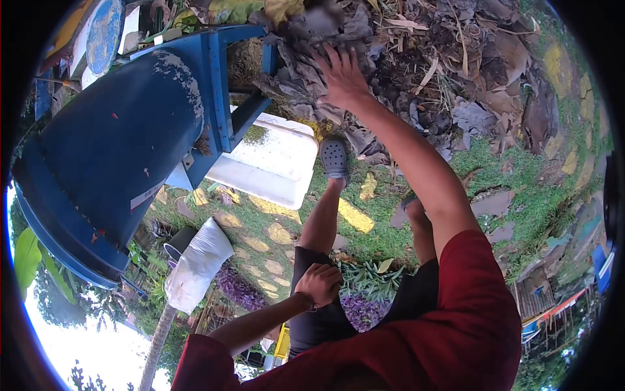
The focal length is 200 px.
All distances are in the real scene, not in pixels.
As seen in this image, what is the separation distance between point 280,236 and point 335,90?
1226mm

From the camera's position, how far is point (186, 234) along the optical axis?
5.619ft

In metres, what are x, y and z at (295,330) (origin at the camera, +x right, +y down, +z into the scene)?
(-0.058, 0.372, 0.487)

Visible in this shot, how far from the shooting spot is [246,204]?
4.242ft

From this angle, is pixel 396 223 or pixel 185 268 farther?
pixel 185 268

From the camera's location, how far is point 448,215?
0.774 feet

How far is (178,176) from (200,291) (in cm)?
132.0

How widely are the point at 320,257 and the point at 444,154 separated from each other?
63.5cm

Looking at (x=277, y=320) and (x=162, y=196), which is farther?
(x=162, y=196)

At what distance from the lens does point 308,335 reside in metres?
0.483

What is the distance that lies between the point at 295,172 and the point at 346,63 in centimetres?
68.5

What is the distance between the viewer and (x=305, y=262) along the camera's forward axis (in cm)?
55.4

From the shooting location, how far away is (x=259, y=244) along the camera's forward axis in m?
1.654

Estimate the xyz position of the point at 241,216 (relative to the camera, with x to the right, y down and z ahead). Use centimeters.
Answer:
(-55.5, 11.5, 142.5)

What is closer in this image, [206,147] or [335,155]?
[206,147]

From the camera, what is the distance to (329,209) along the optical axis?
2.483 feet

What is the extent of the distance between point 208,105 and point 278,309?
482 millimetres

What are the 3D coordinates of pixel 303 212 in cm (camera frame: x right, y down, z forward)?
(-7.2, 7.2, 120.3)

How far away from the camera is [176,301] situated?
3.711 feet

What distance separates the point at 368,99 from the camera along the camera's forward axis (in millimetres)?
343

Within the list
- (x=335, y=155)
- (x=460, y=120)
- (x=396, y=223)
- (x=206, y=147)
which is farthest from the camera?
(x=396, y=223)

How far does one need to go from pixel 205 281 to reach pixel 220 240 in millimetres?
399

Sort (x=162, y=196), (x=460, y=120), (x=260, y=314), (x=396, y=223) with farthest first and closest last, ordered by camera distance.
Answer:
(x=162, y=196), (x=396, y=223), (x=460, y=120), (x=260, y=314)
